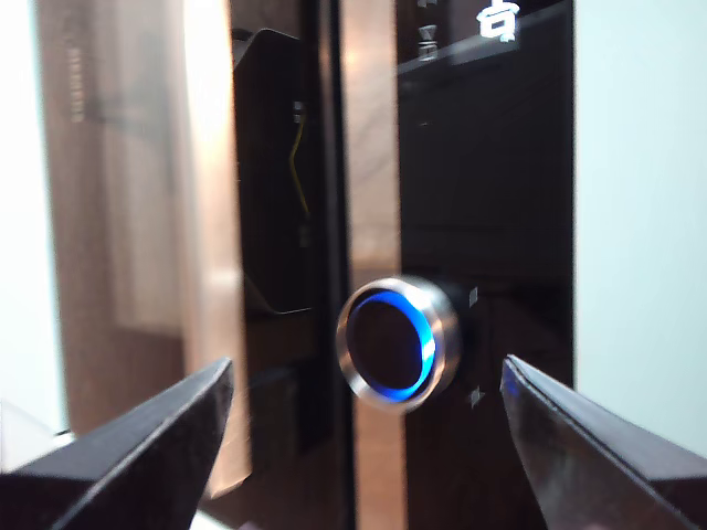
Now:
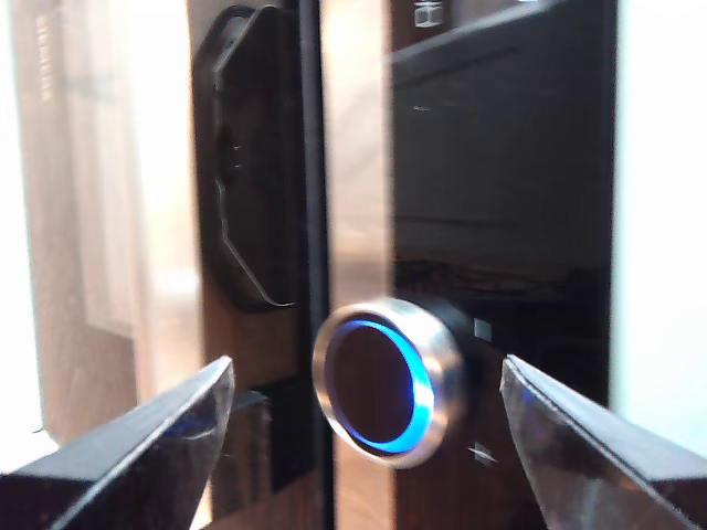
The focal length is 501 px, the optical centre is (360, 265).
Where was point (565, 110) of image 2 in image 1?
[532, 123]
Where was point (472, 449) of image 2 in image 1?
[469, 397]
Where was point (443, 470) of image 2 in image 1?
[446, 417]
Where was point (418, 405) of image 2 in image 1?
[424, 359]
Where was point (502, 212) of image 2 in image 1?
[487, 203]
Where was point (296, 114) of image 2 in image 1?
[317, 131]
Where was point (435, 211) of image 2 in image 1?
[435, 205]
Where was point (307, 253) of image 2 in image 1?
[327, 246]
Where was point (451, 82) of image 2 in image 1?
[445, 103]
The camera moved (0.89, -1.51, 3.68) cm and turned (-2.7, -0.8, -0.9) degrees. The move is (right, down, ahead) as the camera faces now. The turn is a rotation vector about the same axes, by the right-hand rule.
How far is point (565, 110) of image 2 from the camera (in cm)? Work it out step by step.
Same point in image 1: (532, 123)
Lens distortion: small
Corrected for the turn = (532, 123) rotated by (2.7, 0.8, 0.9) degrees = (545, 99)
Disparity in x = 545 - 565 = -20 px
Pixels from centre = 545 - 360 = 185 px
Depth = (focal length · move right - pixels from centre · move ahead) / disparity = (501 · 0.89 - 185 · 3.68) / (-20) = (445.89 - 680.8) / (-20) = -234.91 / (-20) = 11.7 cm
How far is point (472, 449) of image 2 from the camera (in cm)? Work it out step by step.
Same point in image 1: (469, 397)
Lens distortion: small
Corrected for the turn = (469, 397) rotated by (2.7, 0.8, 0.9) degrees = (473, 374)
Disparity in y = 374 - 449 = -75 px
Pixels from centre = 374 - 265 = 109 px
Depth = (focal length · move down - pixels from centre · move ahead) / disparity = (501 · (-1.51) - 109 · 3.68) / (-75) = (-756.51 - 401.12) / (-75) = -1157.63 / (-75) = 15.4 cm
